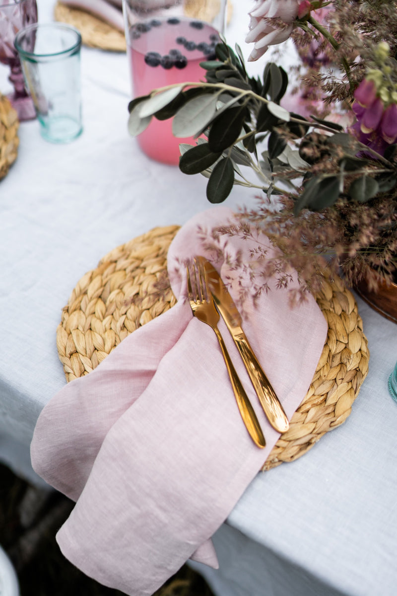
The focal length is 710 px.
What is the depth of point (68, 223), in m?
0.869
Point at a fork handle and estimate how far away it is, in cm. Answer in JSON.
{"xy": [242, 397], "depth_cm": 64.7}
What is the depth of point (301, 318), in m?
0.705
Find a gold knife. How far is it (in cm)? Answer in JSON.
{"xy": [245, 349], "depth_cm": 68.4}
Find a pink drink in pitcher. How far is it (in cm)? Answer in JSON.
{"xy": [166, 68], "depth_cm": 85.9}
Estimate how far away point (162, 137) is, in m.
0.918
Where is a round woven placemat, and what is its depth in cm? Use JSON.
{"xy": [152, 295], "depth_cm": 74.1}
